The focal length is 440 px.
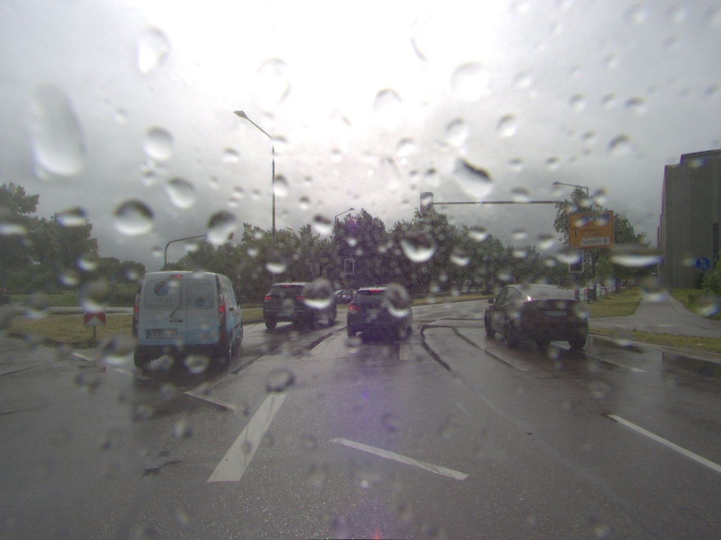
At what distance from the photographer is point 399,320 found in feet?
42.2

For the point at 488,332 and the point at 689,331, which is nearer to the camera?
the point at 488,332

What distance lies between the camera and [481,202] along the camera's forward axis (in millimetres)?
21687

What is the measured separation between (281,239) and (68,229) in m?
31.9

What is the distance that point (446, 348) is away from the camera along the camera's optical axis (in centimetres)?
1118

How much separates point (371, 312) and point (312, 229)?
34929 millimetres

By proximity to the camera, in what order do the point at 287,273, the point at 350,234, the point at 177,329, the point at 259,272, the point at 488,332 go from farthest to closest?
the point at 350,234, the point at 287,273, the point at 259,272, the point at 488,332, the point at 177,329

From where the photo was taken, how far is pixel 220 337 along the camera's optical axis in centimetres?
798

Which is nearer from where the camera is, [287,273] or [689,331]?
[689,331]

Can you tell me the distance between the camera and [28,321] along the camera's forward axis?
16197 mm

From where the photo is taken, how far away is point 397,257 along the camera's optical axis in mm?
61546

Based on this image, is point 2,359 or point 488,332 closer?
point 2,359

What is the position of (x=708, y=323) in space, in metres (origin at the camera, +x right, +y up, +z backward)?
(14.26, -2.10, -18.32)

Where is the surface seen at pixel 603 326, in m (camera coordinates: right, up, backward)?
(8.99, -2.03, -16.50)

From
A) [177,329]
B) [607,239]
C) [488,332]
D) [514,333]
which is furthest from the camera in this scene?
[607,239]

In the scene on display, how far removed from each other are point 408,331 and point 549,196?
9.16m

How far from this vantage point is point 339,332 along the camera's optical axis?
14.9 metres

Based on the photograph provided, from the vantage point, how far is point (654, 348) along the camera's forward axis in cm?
1122

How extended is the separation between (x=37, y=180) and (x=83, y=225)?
47.5m

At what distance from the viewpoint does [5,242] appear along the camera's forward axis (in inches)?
1275

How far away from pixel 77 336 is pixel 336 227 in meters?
45.6

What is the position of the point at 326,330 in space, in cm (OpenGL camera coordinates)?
(-120, -205, -1536)

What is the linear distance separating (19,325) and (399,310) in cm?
1282
